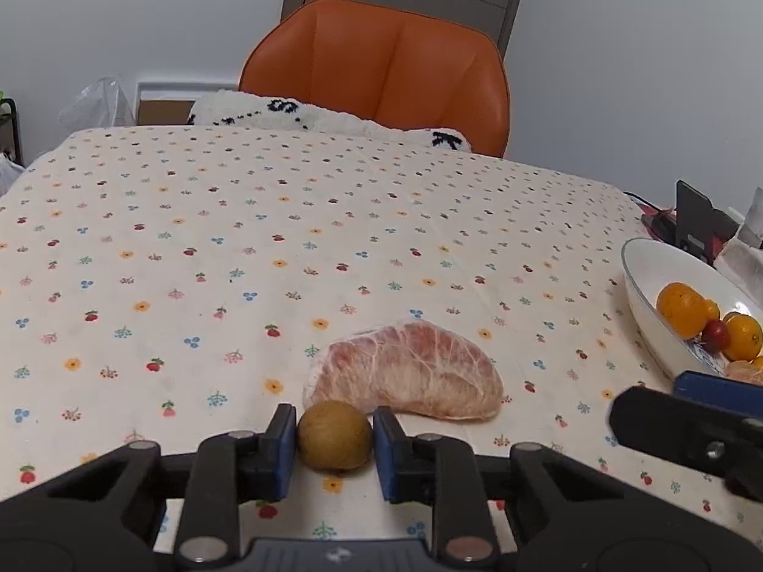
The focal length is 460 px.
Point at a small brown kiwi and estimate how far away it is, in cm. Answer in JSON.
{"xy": [333, 431], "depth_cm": 14.5}
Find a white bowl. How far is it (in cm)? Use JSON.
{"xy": [651, 263], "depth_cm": 30.7}
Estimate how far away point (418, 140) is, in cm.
68.3
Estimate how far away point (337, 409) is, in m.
0.150
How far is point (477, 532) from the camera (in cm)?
6.4
